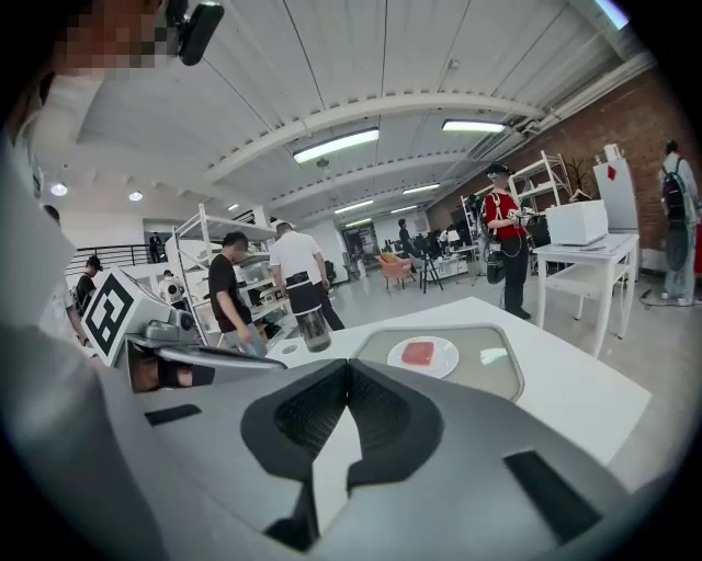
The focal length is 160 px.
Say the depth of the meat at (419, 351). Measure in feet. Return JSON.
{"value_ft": 1.1}
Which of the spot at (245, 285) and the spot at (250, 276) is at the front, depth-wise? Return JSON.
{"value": "spot at (245, 285)"}
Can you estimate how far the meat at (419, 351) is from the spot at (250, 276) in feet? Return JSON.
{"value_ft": 8.1}
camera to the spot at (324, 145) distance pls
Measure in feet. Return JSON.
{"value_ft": 6.0}
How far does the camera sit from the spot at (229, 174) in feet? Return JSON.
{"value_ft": 7.1}
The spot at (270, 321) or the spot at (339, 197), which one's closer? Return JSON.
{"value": "spot at (270, 321)"}
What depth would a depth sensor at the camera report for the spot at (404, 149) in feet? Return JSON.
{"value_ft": 9.6}
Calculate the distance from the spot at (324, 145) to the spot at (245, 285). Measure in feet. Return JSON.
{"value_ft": 6.7}
